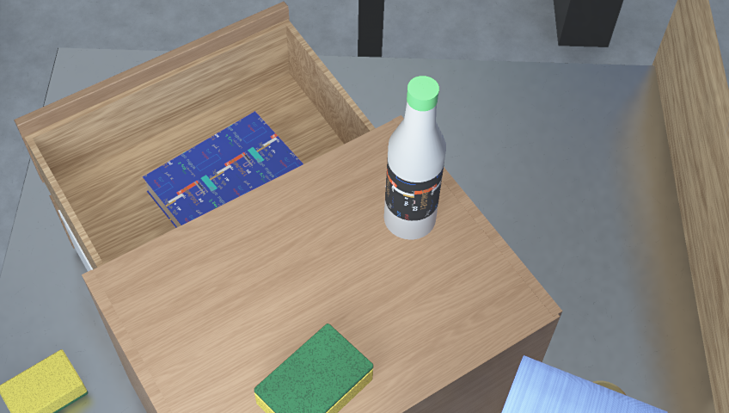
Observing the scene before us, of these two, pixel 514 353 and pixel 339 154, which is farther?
pixel 339 154

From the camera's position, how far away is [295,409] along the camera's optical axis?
3.222ft

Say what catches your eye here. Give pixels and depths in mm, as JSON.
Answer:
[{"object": "sponge", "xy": [316, 377], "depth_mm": 1001}]

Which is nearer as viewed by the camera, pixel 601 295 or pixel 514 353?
pixel 514 353

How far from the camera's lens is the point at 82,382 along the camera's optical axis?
4.294ft

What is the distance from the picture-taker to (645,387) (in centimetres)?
135.5

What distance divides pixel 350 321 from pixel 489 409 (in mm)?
250

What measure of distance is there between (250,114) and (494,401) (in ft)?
1.645

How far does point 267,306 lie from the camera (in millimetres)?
1083

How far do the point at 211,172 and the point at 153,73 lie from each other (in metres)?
0.148

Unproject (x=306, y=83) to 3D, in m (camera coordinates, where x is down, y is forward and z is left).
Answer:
(-0.171, 1.397, 0.081)

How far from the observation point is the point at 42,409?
1292mm

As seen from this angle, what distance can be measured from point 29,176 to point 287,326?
0.649 m

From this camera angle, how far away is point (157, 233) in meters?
1.292

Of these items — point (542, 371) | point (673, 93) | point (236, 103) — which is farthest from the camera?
point (673, 93)

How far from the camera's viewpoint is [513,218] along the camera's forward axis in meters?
1.500

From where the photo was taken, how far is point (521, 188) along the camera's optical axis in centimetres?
152.9

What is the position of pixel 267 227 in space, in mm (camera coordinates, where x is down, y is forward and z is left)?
(24, 1137, 110)
